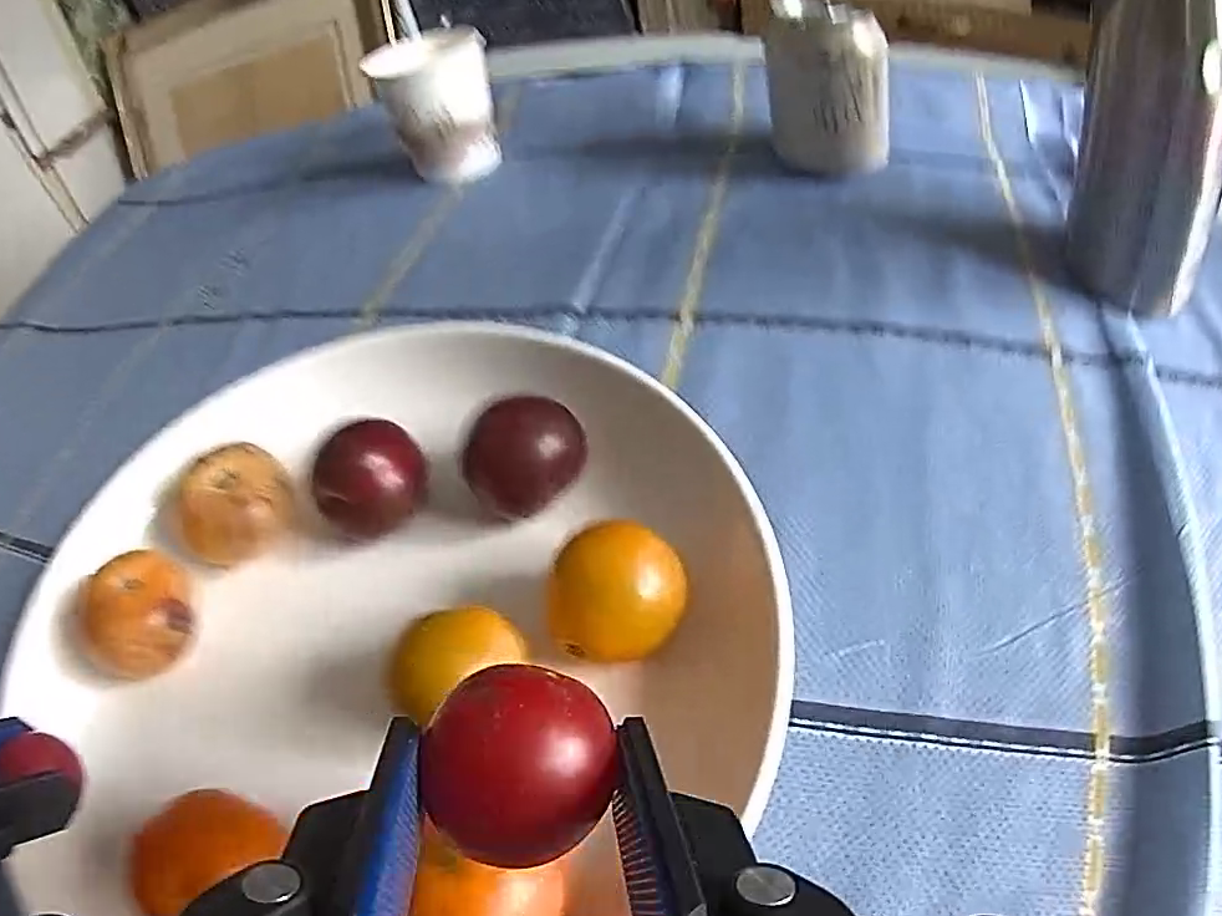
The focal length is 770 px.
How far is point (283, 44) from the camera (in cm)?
107.6
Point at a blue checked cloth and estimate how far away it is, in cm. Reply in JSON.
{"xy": [1135, 678], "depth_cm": 17.1}
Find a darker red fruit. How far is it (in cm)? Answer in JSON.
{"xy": [519, 746], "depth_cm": 10.5}
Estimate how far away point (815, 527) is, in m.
0.232
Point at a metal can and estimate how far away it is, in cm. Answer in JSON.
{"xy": [824, 50], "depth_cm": 28.9}
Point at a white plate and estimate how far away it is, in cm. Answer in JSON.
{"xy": [278, 707], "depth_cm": 23.2}
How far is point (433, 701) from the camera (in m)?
0.187
